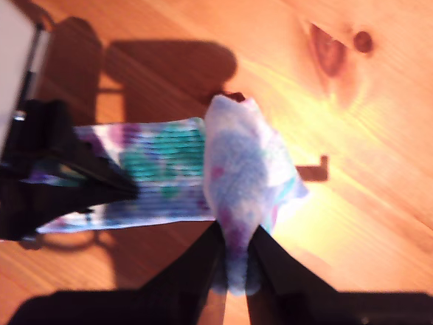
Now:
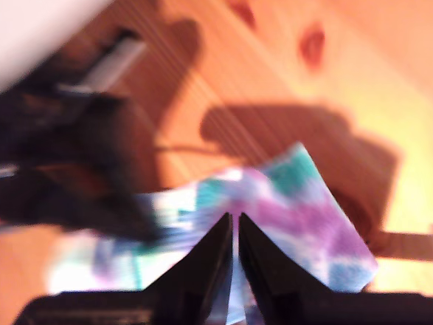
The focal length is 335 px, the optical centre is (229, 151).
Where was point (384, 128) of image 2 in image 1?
[246, 28]
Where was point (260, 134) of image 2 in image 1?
[147, 60]
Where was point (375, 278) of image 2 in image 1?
[266, 146]
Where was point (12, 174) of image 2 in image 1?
out of view
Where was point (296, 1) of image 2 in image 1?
out of view
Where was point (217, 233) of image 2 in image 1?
on the gripper
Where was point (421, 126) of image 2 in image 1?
[272, 19]
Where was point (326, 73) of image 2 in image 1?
out of view
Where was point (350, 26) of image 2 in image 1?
out of view
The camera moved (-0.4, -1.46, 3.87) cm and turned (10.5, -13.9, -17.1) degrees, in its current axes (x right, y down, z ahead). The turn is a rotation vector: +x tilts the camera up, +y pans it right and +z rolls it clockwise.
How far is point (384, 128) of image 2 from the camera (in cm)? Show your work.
Same point in image 1: (246, 28)
Lens distortion: small
With the camera's turn undone = (246, 28) rotated by (-10.5, 13.9, 17.1) degrees = (354, 111)
Parallax in x = 354 − 384 = -30 px
Pixels from centre = 354 − 229 = 125 px
Depth = (focal length × move right − pixels from centre × move ahead) / parallax = (335 × (-0.4) − 125 × 3.87) / (-30) = (-134 − 483.75) / (-30) = -617.75 / (-30) = 20.6 cm
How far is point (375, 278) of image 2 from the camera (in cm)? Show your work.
Same point in image 1: (266, 146)
Lens distortion: small
With the camera's turn undone = (266, 146) rotated by (-10.5, 13.9, 17.1) degrees = (343, 234)
Parallax in y = 234 − 278 = -44 px
Pixels from centre = 234 − 151 = 83 px
Depth = (focal length × move down − pixels from centre × move ahead) / parallax = (335 × (-1.46) − 83 × 3.87) / (-44) = (-489.1 − 321.21) / (-44) = -810.31 / (-44) = 18.4 cm
